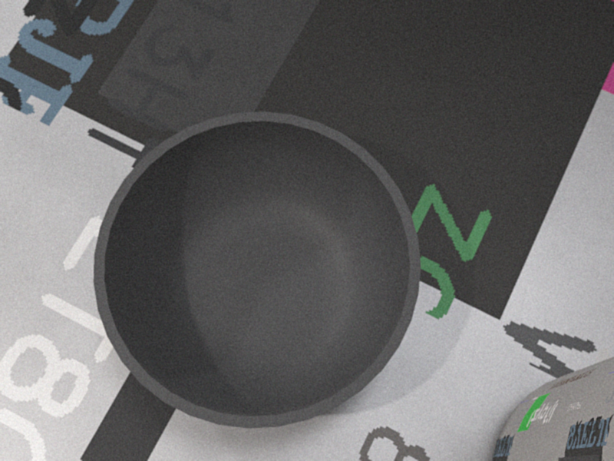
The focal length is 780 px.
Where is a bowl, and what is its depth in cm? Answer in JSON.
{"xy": [256, 270], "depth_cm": 24.3}
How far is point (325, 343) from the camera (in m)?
0.23
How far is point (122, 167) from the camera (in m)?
0.26
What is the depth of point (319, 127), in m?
0.23
